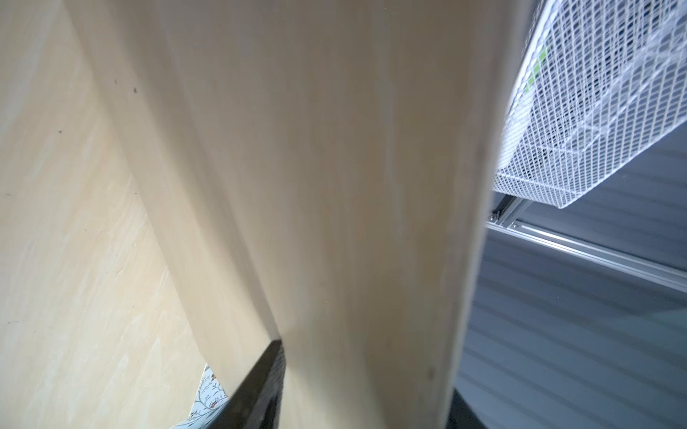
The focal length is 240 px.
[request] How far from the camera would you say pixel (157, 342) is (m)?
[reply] It's roughly 0.31 meters from the lens.
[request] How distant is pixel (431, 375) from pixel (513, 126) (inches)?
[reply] Looks like 12 inches.
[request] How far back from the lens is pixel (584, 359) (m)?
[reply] 0.54 meters or so.
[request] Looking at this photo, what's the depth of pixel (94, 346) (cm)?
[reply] It's roughly 26 centimeters from the lens.
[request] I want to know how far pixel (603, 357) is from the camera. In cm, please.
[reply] Somewhere near 53 centimeters.
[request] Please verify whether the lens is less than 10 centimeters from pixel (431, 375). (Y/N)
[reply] Y
